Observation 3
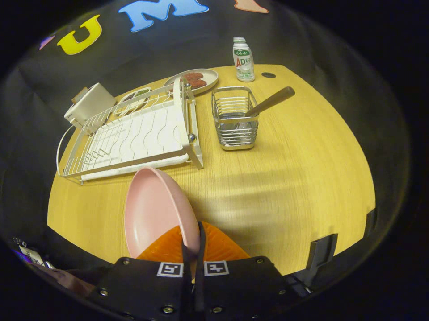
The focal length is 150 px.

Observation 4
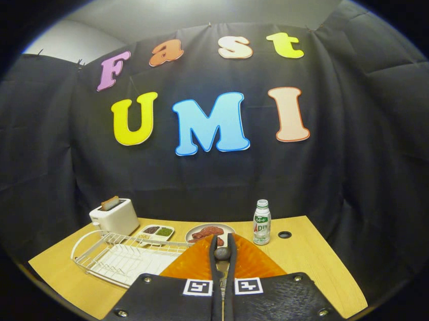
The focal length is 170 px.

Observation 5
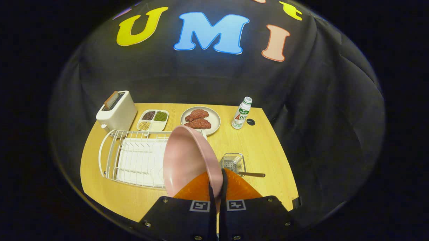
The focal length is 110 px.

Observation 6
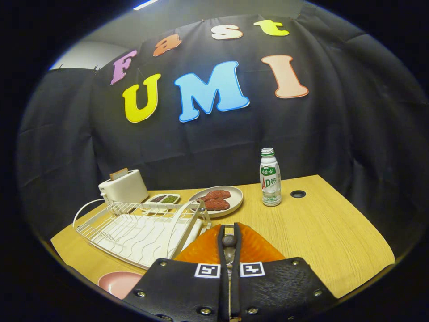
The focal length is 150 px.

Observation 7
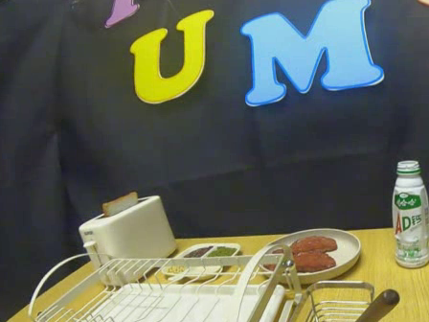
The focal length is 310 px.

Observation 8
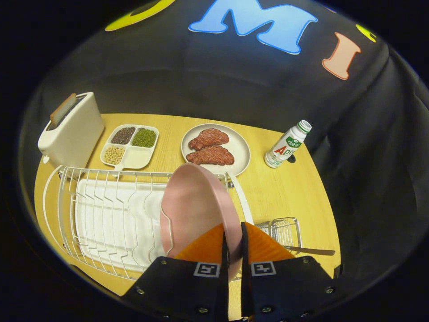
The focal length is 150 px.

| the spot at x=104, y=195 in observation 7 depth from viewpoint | 108.9 centimeters |
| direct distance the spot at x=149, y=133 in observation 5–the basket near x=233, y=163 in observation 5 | 38.9 centimeters |
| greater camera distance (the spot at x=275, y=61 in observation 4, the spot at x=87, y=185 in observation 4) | The spot at x=87, y=185 in observation 4 |
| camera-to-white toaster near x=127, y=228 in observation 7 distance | 68.2 centimeters |
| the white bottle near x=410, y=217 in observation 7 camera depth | 39.6 centimeters |
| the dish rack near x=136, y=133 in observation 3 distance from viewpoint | 38.8 centimeters |
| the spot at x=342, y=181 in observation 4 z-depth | 64.9 centimeters |
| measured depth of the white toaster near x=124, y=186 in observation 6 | 54.4 centimeters |
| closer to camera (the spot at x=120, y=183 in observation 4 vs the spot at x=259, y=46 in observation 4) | The spot at x=259, y=46 in observation 4 |
